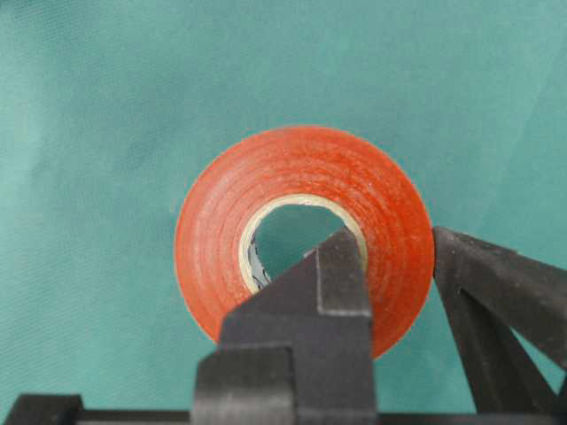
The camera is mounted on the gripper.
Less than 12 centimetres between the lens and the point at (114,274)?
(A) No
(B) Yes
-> (A)
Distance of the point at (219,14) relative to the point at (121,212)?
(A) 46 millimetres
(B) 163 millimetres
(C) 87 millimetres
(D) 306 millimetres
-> (C)
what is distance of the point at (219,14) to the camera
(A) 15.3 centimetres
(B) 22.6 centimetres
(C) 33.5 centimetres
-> (B)
